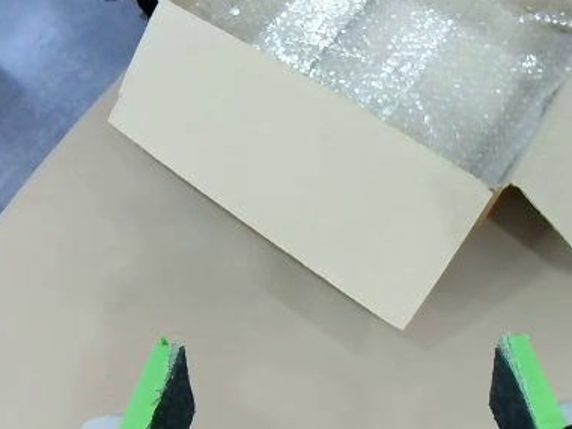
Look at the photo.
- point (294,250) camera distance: 43.1 centimetres
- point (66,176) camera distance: 53.1 centimetres
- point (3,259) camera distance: 51.1 centimetres
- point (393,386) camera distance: 43.1 centimetres
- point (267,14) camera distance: 55.6 centimetres
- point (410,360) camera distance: 43.6 centimetres
